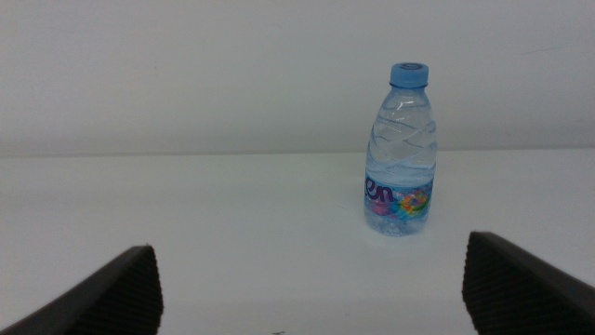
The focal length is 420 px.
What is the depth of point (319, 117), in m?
0.643
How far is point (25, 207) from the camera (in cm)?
49.4
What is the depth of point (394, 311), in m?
0.343
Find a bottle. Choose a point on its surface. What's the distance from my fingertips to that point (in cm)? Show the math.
Where the fingertips would meet: at (316, 283), depth ≈ 11.9 cm
Bottle: at (401, 153), depth ≈ 37.3 cm
Ahead = object depth - fingertip depth = 37.3 - 11.9 = 25.4 cm
Right of the fingertips ≈ 9.1 cm
Down from the fingertips ≈ -4.7 cm
Distance = √(ahead² + right² + down²) = √(25.4² + 9.1² + (-4.7)²) = 27.4 cm
